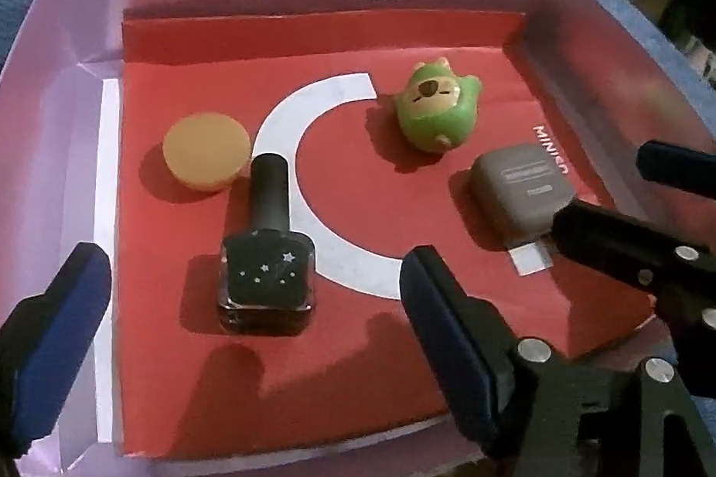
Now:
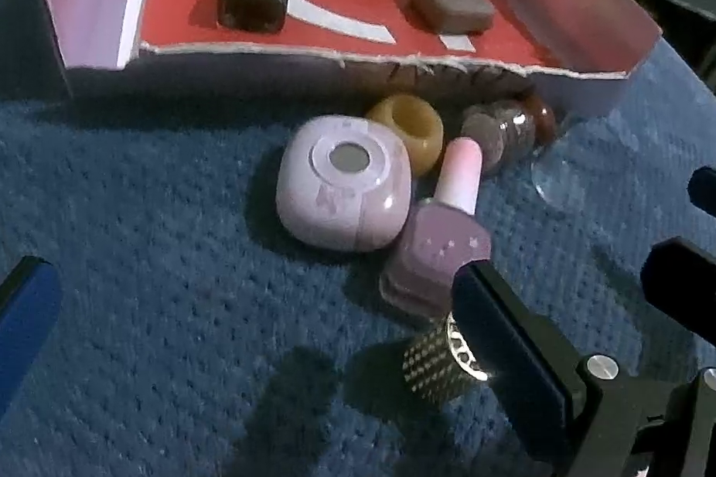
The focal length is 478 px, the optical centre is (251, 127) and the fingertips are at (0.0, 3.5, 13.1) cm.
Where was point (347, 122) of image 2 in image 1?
out of view
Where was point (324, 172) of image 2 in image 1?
out of view
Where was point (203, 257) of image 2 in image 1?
out of view
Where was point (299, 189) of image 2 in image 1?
out of view
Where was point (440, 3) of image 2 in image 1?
[510, 209]
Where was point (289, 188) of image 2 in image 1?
out of view
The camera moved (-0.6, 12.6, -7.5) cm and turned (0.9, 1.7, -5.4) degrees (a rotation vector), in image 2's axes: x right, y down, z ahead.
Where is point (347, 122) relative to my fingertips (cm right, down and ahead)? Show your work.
Same point in image 1: out of view, so can't triangulate
Estimated depth ≈ 17.0 cm
Right of the camera = (x - centre x) * depth / focal length = (347 - 251) * 17.0 / 478 = 3.4 cm
Down from the camera = (y - centre y) * depth / focal length = (122 - 127) * 17.0 / 478 = -0.2 cm
From the fingertips = (right, down, depth) - fingertips = (3.4, -0.2, 17.0) - (0.0, 3.5, 13.1) = (3.4, -3.7, 3.9) cm
Between the fingers? no
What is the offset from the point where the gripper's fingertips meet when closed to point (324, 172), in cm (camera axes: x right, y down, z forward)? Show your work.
Same point in image 1: out of view, so can't triangulate
Estimated depth ≈ 15.3 cm
Right of the camera = (x - centre x) * depth / focal length = (324 - 251) * 15.3 / 478 = 2.3 cm
Down from the camera = (y - centre y) * depth / focal length = (172 - 127) * 15.3 / 478 = 1.4 cm
From the fingertips = (right, down, depth) - fingertips = (2.3, 1.4, 15.3) - (0.0, 3.5, 13.1) = (2.3, -2.1, 2.2) cm
Between the fingers? no
